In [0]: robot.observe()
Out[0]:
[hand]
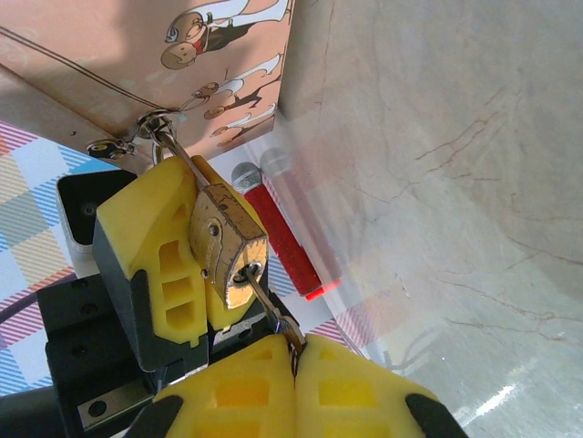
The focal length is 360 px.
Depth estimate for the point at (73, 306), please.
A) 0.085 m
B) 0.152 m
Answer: B)
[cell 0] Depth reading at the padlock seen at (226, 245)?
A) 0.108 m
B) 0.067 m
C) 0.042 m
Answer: A)
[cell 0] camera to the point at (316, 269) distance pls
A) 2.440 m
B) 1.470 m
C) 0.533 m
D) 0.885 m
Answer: C)
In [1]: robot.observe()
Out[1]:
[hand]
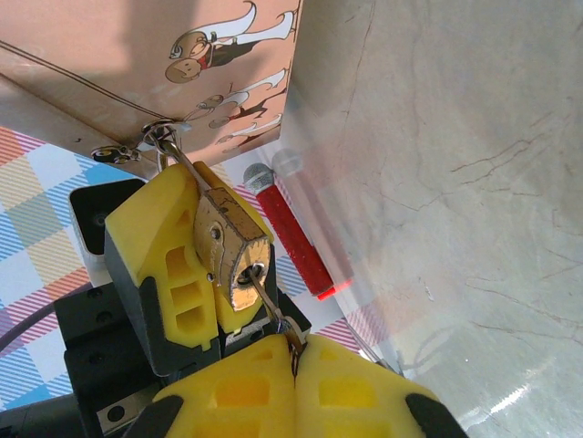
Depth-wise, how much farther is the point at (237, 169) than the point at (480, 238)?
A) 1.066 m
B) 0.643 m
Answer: B)
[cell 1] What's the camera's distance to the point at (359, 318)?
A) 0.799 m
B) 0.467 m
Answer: B)
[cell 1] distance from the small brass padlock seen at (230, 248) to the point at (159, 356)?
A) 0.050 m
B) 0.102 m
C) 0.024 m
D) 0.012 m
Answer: A)
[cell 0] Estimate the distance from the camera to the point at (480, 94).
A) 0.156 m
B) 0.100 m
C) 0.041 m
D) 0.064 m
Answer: D)
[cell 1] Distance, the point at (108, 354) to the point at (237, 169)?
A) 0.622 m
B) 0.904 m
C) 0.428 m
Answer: A)
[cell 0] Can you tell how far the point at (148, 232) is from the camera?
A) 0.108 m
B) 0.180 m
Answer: A)
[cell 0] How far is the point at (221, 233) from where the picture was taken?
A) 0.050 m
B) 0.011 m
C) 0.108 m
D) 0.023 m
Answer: C)
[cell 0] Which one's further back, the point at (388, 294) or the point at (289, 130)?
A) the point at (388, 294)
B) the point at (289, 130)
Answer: B)
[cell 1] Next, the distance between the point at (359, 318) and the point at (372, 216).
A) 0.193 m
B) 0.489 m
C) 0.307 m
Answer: C)
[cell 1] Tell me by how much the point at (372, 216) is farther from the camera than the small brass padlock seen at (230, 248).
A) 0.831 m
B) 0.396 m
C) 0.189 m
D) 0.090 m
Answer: D)
